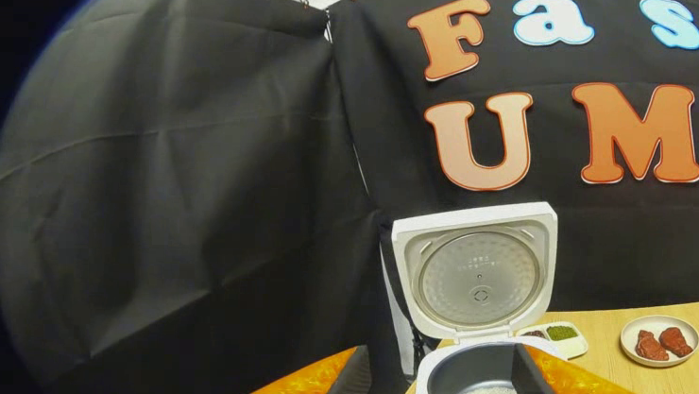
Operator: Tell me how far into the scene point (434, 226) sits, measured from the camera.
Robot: 39.5 centimeters.
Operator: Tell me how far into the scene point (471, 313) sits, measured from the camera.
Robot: 43.4 centimeters.
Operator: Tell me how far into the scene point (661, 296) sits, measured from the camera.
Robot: 44.6 centimeters.
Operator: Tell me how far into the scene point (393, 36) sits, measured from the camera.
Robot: 95.1 centimeters.
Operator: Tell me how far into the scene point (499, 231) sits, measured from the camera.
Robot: 37.4 centimeters.
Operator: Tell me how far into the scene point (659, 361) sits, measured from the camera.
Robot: 25.0 centimeters.
